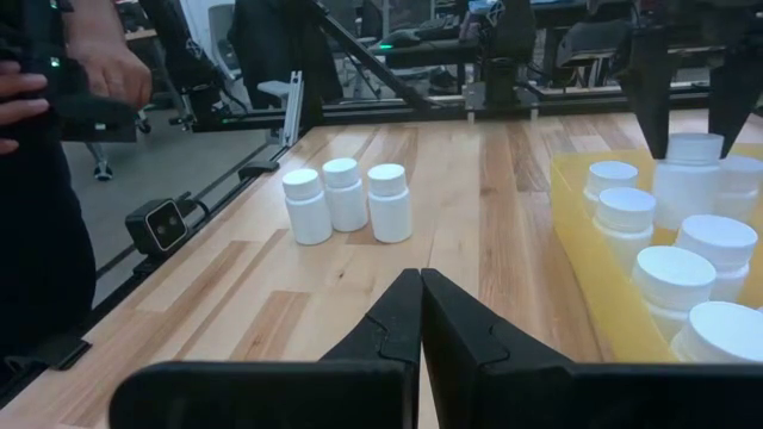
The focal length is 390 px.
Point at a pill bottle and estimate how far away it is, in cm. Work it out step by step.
Location: (346, 194)
Opposite edges: (337, 158), (353, 231)
Size in pixels = sqrt((353 - 337)^2 + (231 - 158)^2) = 75 px
True size: about 7.7 cm
Distance = focal length * true size / size in pixels = 390 * 7.7 / 75 = 40.0 cm
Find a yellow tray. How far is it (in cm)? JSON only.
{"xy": [613, 297], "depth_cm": 23.4}
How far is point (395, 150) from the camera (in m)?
0.61
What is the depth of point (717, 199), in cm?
30.7
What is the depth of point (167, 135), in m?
3.75
